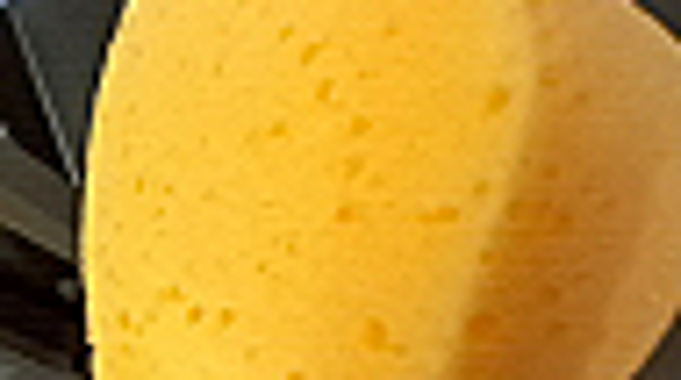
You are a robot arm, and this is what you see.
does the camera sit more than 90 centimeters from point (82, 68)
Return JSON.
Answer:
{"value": false}
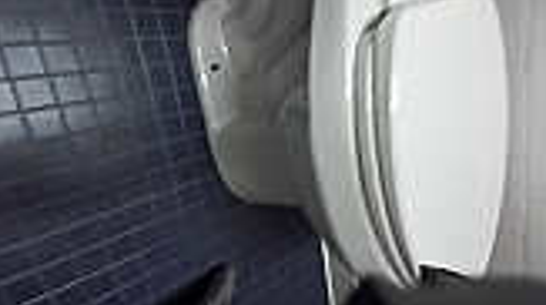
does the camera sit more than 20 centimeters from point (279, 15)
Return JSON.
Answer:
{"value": true}
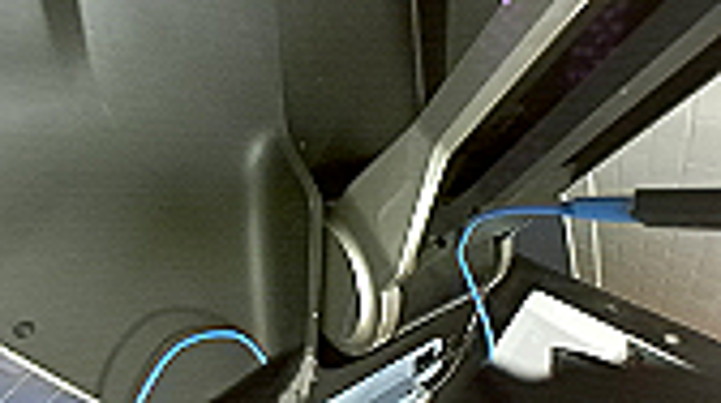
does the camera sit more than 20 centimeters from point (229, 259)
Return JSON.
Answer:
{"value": true}
